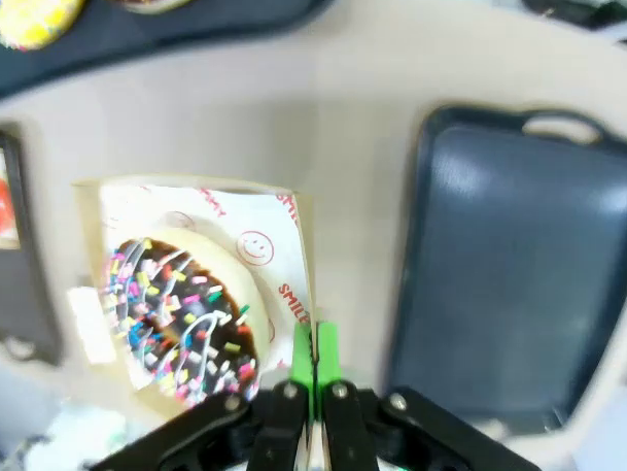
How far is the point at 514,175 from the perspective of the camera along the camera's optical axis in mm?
314

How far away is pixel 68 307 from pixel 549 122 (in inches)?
25.14

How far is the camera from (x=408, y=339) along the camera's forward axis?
386 mm

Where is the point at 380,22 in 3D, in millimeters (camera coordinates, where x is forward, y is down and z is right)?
(287, -186, 58)

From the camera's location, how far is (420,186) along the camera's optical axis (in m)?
0.323

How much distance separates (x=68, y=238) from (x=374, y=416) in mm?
467

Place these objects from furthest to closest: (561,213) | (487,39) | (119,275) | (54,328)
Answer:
1. (54,328)
2. (561,213)
3. (487,39)
4. (119,275)

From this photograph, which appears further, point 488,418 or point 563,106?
point 488,418

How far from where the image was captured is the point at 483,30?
274 mm

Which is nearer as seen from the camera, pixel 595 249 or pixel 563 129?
pixel 563 129

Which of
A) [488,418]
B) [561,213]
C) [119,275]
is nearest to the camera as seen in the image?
[119,275]

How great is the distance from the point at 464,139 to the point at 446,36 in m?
0.095

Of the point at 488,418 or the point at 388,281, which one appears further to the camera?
the point at 488,418

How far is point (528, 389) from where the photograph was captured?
39.2 centimetres

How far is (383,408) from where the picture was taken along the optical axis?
0.093 metres

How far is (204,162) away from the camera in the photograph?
0.355 meters

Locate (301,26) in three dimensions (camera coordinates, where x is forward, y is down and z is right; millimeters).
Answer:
(298, -186, -11)

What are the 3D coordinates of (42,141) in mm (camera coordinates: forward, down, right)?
(374, -120, -341)

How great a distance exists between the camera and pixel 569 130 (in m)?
0.290

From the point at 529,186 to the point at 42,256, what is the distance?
60.8cm

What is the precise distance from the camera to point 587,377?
0.362 m

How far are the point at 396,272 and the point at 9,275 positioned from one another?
0.578 metres

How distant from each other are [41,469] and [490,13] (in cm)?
101.7
